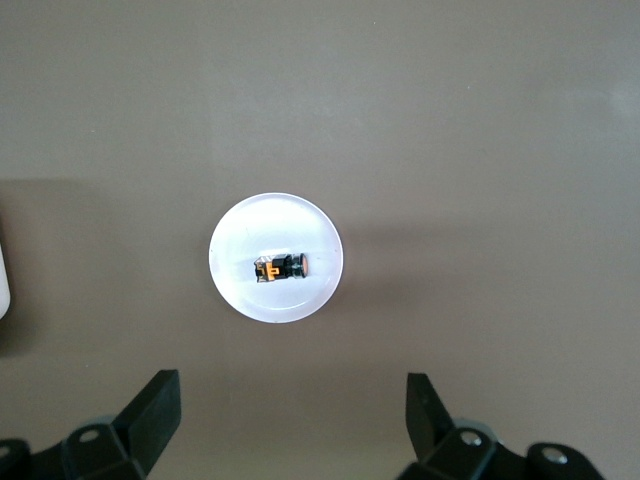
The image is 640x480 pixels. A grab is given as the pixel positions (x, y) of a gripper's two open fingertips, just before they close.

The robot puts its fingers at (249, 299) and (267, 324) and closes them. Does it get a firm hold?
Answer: No

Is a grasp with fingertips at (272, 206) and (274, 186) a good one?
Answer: Yes

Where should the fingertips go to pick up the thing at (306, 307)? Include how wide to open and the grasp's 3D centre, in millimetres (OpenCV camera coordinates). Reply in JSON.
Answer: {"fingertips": [[204, 284], [240, 274]], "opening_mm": 54, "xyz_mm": [-141, 54, 549]}

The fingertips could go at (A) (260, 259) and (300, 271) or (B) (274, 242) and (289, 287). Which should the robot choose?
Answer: B

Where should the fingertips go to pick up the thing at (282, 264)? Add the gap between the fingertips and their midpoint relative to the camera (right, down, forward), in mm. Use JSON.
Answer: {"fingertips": [[279, 247], [285, 282]], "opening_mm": 51, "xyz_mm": [-56, 32, 541]}

